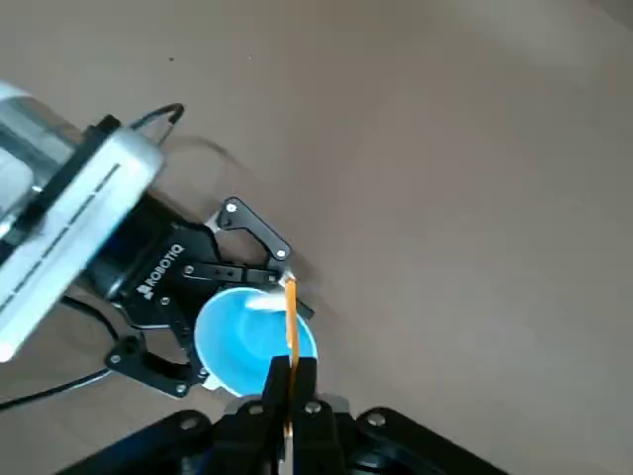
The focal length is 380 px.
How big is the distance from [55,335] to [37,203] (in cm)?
22.2

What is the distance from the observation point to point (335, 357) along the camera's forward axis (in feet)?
1.10

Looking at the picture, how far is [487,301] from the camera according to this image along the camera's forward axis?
1.120 ft

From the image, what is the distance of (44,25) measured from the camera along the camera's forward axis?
34.6cm

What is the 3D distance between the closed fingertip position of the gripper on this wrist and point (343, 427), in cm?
5.3

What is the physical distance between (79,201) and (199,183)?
0.18 metres

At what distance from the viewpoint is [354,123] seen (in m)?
0.35

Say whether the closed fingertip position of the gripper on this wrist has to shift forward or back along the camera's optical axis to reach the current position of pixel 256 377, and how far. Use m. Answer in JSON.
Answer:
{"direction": "forward", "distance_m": 0.115}

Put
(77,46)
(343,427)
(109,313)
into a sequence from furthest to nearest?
(77,46), (109,313), (343,427)

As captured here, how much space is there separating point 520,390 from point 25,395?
429mm

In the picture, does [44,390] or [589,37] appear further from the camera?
[589,37]

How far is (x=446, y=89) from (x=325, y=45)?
0.12 meters

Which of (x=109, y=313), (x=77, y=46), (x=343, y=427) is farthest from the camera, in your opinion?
(x=77, y=46)

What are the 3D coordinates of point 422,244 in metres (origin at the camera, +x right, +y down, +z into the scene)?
(0.094, 0.005, 0.343)

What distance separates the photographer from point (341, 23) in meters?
0.36

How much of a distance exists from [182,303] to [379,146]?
0.21 metres

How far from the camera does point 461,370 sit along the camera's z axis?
336 millimetres

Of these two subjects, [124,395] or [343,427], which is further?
[124,395]

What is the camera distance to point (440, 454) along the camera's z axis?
0.286 ft

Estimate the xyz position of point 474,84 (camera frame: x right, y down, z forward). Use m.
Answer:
(0.146, -0.144, 0.355)

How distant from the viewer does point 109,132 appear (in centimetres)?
16.8

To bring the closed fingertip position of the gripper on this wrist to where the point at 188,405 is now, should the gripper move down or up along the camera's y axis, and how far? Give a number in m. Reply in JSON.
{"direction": "down", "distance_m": 0.088}

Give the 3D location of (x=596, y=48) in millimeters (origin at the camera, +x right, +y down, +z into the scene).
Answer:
(264, -180, 360)

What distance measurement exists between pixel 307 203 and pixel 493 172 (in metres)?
0.17

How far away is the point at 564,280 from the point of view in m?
0.34

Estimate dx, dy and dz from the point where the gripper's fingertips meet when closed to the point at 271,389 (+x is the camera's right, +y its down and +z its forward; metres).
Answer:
(-0.006, -0.006, -0.032)

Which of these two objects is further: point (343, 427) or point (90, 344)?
point (90, 344)
